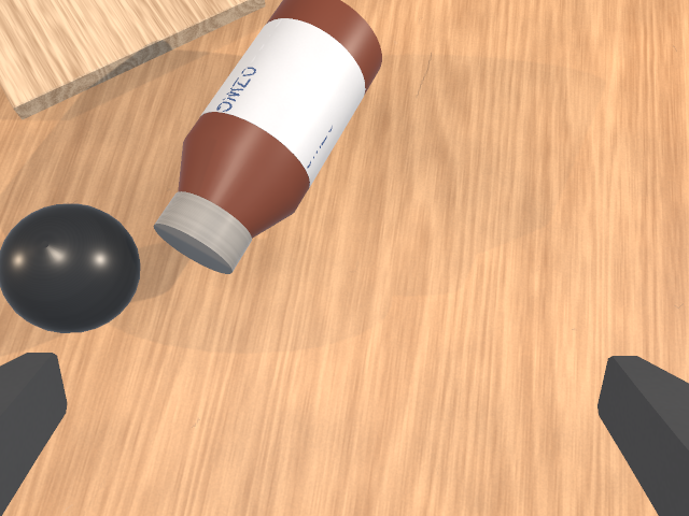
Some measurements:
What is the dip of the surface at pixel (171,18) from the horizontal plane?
~0°

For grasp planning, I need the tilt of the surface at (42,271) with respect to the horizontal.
~23°

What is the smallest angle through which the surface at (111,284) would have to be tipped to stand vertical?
~27°

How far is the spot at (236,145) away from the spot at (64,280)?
~66 mm

